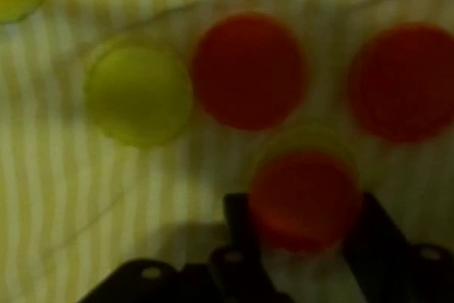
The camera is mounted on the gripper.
- What's the actual width across the orange circle at x=306, y=199? Round it.
- My estimate is 3 centimeters.
- distance from camera to the orange circle at x=306, y=199? Round it.
- Roughly 15 centimeters.
